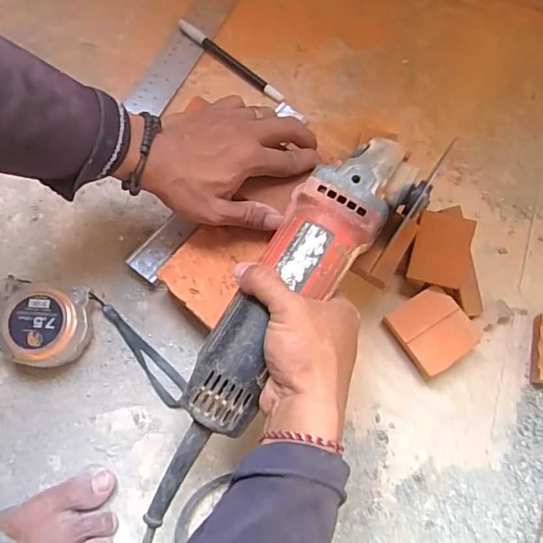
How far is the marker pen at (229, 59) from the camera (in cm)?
53.3
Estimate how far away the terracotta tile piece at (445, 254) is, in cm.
43.4
